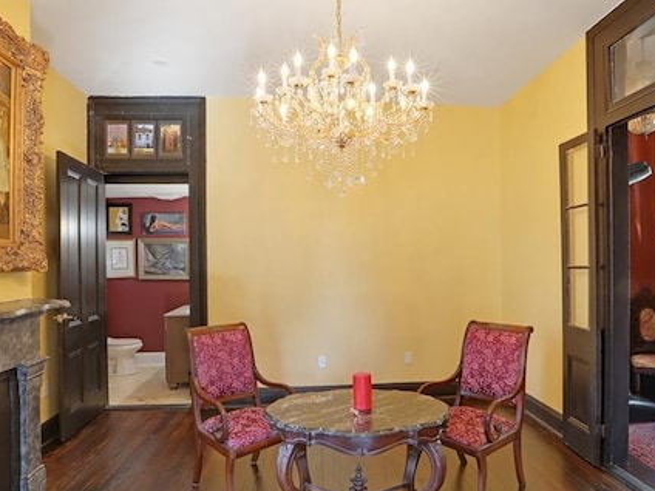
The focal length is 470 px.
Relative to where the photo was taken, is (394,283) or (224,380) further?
(394,283)

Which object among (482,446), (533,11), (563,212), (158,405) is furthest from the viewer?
(158,405)

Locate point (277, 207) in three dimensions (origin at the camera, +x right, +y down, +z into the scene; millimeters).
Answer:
(-510, -378, 4816)

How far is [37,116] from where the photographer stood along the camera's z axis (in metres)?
2.94

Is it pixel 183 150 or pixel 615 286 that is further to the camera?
pixel 183 150

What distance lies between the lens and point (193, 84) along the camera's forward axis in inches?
174

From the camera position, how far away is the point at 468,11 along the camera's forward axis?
3.15 metres

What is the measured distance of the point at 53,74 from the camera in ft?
13.3

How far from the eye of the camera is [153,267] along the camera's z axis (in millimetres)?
6888

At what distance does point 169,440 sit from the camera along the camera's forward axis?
3754mm

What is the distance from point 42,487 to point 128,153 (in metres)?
3.10

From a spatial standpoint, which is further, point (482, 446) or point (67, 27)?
point (67, 27)

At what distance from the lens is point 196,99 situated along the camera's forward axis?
478cm

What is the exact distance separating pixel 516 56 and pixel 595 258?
1741 millimetres

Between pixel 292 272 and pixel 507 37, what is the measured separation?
2768 millimetres

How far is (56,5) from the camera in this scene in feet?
10.1

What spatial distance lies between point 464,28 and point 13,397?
3730 mm

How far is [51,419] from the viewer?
3678 millimetres

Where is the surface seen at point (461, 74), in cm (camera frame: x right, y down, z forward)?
(118, -149, 420)

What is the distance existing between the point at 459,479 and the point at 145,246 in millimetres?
5472

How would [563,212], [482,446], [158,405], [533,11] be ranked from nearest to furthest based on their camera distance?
[482,446]
[533,11]
[563,212]
[158,405]

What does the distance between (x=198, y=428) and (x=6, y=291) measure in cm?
136

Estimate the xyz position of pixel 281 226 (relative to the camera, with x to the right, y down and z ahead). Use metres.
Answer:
(-0.46, -0.19, 4.81)
